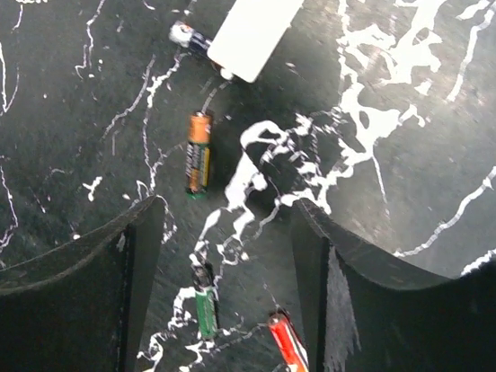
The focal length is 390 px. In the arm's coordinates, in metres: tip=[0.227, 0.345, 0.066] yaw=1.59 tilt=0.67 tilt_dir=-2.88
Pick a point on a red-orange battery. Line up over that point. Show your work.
Red-orange battery: at (282, 331)
Going straight down, the gripper lands at: (247, 172)
Error right in the image ≈ 0.020 m
Error up in the image ≈ -0.086 m
Image right, in the arm's axes = (cos(yaw), sin(yaw)) = (cos(1.59), sin(1.59)) = (-0.019, 1.000)
Image up, in the arm's axes = (-sin(yaw), cos(yaw)) = (-1.000, -0.019)
Move = error right × image right + error up × image up = 0.020 × (-0.019, 1.000) + (-0.086) × (-1.000, -0.019) = (0.086, 0.022) m
Goal = tip + move = (0.227, 0.345) + (0.086, 0.022) = (0.313, 0.367) m
Length of the move = √(0.086² + 0.022²) = 0.089 m
Lined up to begin with (within 0.02 m)? 0.089 ≥ 0.02, so no
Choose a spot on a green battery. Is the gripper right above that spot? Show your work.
Green battery: at (200, 270)
Going straight down, the gripper lands at: (247, 172)
Error right in the image ≈ -0.025 m
Error up in the image ≈ -0.056 m
Image right, in the arm's axes = (cos(yaw), sin(yaw)) = (cos(1.59), sin(1.59)) = (-0.019, 1.000)
Image up, in the arm's axes = (-sin(yaw), cos(yaw)) = (-1.000, -0.019)
Move = error right × image right + error up × image up = -0.025 × (-0.019, 1.000) + (-0.056) × (-1.000, -0.019) = (0.056, -0.024) m
Goal = tip + move = (0.227, 0.345) + (0.056, -0.024) = (0.283, 0.321) m
Length of the move = √(0.056² + (-0.024)²) = 0.061 m
Lined up (within 0.02 m)? 0.061 ≥ 0.02, so no
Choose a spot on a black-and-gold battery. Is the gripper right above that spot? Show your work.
Black-and-gold battery: at (200, 125)
Going straight down, the gripper lands at: (247, 172)
Error right in the image ≈ -0.020 m
Error up in the image ≈ 0.025 m
Image right, in the arm's axes = (cos(yaw), sin(yaw)) = (cos(1.59), sin(1.59)) = (-0.019, 1.000)
Image up, in the arm's axes = (-sin(yaw), cos(yaw)) = (-1.000, -0.019)
Move = error right × image right + error up × image up = -0.020 × (-0.019, 1.000) + 0.025 × (-1.000, -0.019) = (-0.025, -0.020) m
Goal = tip + move = (0.227, 0.345) + (-0.025, -0.020) = (0.202, 0.325) m
Length of the move = √((-0.025)² + (-0.020)²) = 0.032 m
Lined up (within 0.02 m)? 0.032 ≥ 0.02, so no
